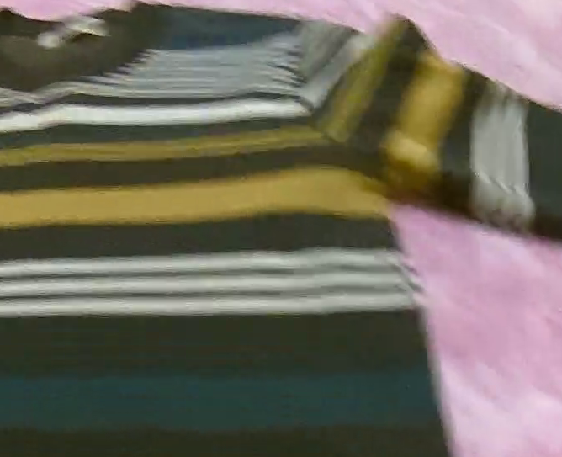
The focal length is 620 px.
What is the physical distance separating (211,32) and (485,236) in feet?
0.858

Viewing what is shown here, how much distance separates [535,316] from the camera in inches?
13.62

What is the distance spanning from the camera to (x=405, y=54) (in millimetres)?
445

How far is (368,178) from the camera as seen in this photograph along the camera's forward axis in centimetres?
39.3

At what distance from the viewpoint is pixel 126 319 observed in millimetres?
318

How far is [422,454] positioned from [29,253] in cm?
24.4

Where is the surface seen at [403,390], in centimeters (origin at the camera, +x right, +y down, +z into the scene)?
(6.4, 8.1, 30.6)

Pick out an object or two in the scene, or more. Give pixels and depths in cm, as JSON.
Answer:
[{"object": "striped sweater", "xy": [71, 291], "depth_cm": 32.6}]

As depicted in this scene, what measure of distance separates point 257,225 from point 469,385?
15.1 cm

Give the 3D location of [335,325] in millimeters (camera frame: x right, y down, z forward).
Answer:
(29, 51, 327)

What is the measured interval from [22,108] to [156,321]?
205mm

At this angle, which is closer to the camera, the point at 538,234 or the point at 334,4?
the point at 538,234

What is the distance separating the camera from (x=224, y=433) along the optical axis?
0.284m

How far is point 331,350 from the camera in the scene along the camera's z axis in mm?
317

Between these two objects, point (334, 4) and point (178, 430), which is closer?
point (178, 430)

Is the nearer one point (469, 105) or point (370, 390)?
point (370, 390)

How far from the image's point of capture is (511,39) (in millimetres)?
558

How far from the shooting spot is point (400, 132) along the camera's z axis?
0.403 m
